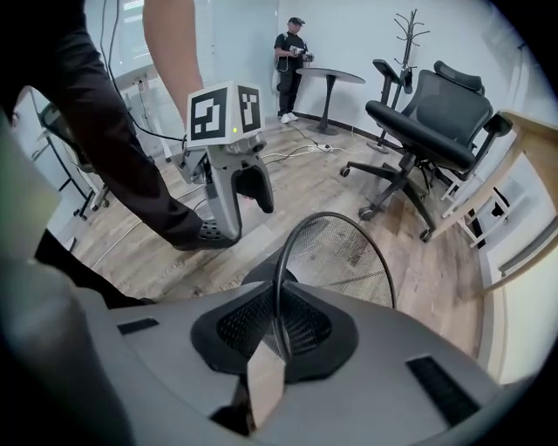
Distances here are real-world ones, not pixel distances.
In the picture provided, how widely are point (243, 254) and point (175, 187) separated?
71.0cm

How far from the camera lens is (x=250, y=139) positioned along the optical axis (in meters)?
0.16

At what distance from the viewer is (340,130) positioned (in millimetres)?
1643

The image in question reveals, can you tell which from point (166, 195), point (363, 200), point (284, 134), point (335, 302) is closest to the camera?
point (335, 302)

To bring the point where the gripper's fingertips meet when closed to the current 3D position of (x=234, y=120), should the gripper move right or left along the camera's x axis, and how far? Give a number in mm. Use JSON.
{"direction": "left", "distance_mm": 37}

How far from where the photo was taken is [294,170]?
0.84 meters

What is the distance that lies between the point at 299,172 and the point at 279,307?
82.4 cm

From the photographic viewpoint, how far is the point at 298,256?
0.47m

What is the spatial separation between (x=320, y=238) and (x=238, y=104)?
50.0 cm

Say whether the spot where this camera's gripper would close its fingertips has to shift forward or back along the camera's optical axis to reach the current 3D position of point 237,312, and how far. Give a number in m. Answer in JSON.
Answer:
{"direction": "back", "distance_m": 0.040}

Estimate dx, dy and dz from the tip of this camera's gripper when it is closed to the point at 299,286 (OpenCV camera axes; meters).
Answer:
(0.024, -0.001, -0.009)

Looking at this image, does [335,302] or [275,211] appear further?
[275,211]

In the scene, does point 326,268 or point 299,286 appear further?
point 326,268

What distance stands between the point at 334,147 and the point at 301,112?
1566mm

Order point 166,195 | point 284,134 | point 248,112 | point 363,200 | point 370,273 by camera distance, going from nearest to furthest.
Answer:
1. point 248,112
2. point 166,195
3. point 370,273
4. point 363,200
5. point 284,134

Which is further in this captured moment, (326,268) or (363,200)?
(363,200)

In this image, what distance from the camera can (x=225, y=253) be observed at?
0.47m

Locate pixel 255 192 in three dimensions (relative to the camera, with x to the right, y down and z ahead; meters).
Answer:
(-0.042, -0.053, 0.245)

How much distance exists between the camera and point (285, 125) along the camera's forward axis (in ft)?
5.44

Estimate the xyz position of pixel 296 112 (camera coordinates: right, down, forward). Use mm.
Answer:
(338, -2056, 2093)

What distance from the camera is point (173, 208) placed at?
36.1 cm

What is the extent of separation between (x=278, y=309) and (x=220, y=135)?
0.17m

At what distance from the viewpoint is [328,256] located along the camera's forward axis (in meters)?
0.47

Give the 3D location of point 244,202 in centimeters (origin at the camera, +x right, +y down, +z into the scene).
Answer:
(-16.7, -9.1, 64.2)

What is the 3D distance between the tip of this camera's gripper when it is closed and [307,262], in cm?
37.6

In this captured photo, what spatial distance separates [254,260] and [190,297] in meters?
0.26

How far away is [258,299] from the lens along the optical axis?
0.09 m
